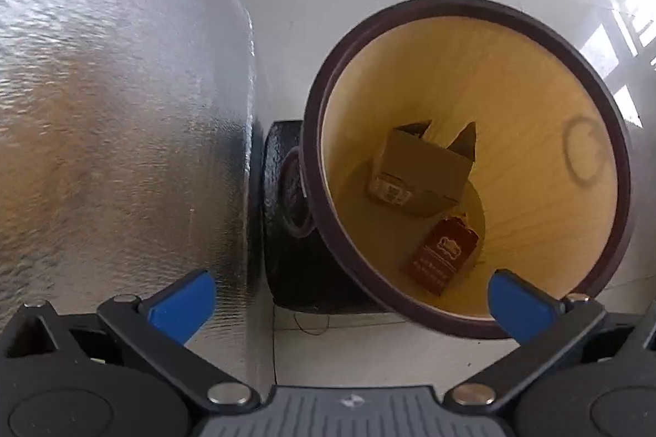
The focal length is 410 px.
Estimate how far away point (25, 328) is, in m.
0.070
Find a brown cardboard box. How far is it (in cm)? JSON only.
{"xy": [424, 172], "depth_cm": 39.7}
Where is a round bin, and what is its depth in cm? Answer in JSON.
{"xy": [624, 160], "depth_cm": 26.8}
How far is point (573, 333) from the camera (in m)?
0.078
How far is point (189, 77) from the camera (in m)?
0.268
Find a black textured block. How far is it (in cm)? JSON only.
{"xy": [292, 261], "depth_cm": 48.1}
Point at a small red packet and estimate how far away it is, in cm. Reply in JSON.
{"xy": [444, 255], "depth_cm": 43.9}
